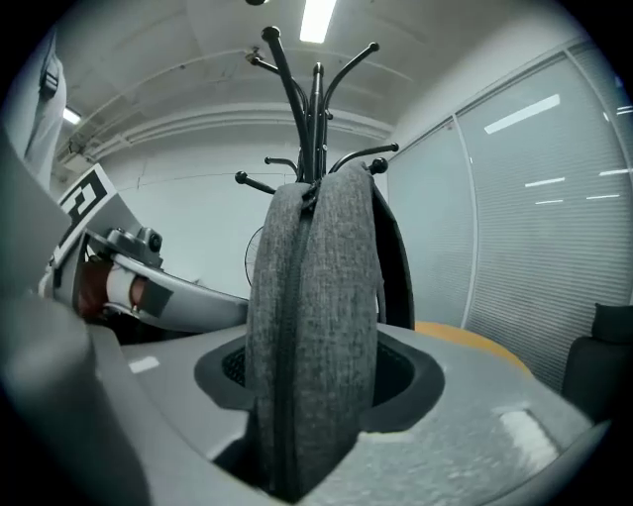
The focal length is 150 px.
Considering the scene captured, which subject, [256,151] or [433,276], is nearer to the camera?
[433,276]

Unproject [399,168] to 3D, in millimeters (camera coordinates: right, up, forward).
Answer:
(954, 965, 1449)

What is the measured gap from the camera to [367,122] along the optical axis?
1350mm

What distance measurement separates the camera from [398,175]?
4.855ft

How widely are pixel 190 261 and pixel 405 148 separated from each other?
299.7 cm

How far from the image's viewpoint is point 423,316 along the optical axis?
1.174m

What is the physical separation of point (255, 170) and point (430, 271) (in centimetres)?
225.9

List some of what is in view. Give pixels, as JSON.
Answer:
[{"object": "backpack", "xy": [317, 298]}]

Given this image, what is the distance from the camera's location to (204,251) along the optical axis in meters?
1.718

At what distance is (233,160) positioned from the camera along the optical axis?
166.1 cm

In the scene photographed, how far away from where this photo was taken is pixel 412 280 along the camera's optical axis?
4.428 feet

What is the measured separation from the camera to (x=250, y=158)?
168.7 cm

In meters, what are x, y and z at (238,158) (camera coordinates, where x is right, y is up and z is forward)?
(-1.045, 1.249, 1.667)

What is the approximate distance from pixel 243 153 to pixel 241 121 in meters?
0.429

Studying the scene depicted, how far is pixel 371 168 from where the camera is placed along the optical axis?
17.1 cm

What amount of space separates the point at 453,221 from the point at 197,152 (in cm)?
308.5

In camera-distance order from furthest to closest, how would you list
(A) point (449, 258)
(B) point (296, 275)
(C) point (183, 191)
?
1. (C) point (183, 191)
2. (A) point (449, 258)
3. (B) point (296, 275)

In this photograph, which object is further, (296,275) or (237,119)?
(237,119)
